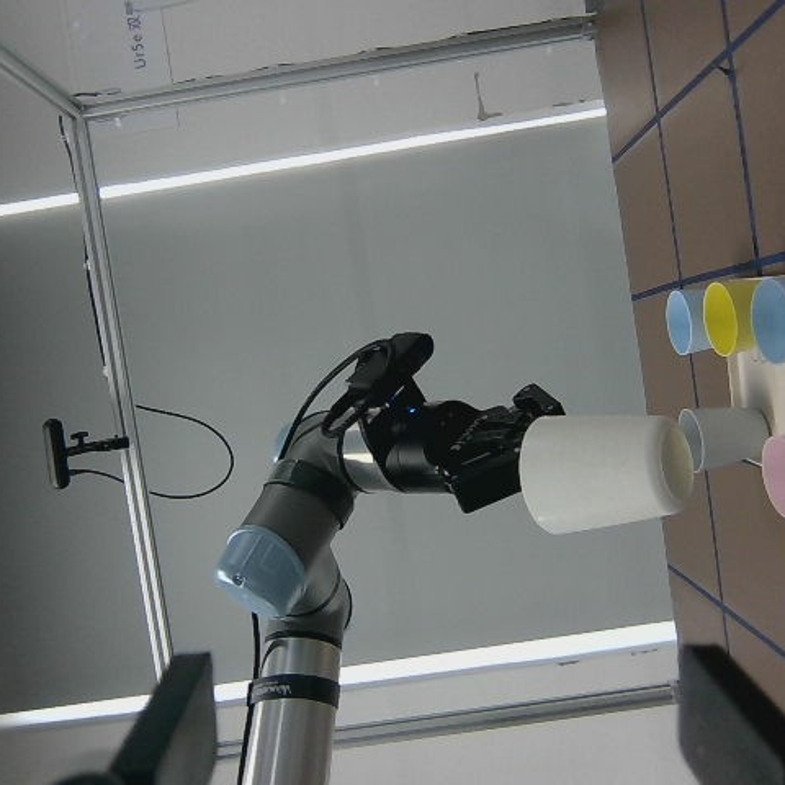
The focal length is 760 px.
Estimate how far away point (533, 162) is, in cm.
220.3
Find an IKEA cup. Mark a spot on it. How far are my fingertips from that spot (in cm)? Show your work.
Where the fingertips would meet: at (443, 671), depth ~ 16.0 cm
IKEA cup: at (726, 301), depth ~ 76.1 cm
Forward = object depth - fingertip depth = 76.1 - 16.0 = 60.1 cm
Right of the fingertips ~ 32.6 cm
Down from the fingertips ~ -14.6 cm
Total distance = sqrt(forward**2 + right**2 + down**2) = sqrt(60.1**2 + 32.6**2 + (-14.6)**2) = 69.9 cm
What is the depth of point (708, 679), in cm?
13.4
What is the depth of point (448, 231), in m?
2.233
